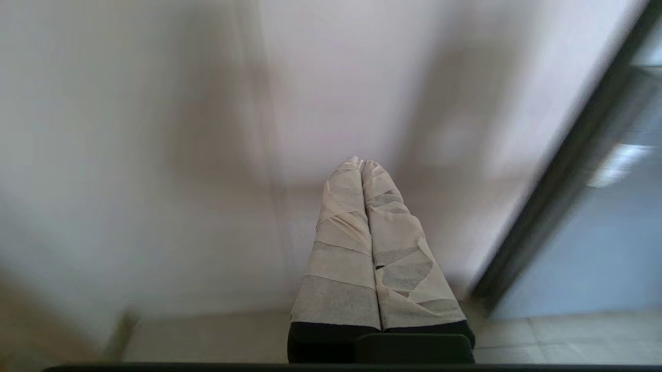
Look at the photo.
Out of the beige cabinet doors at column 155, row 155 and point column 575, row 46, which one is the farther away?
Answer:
the beige cabinet doors at column 155, row 155
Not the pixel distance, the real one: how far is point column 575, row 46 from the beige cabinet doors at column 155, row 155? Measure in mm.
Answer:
698 mm
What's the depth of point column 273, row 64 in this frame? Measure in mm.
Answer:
494 mm
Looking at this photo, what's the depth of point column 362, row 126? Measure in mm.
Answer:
584 mm
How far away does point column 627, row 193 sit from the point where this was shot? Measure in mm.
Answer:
614 mm
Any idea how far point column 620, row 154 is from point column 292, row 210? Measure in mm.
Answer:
594 mm
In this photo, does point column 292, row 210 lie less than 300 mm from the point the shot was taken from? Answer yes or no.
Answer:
no
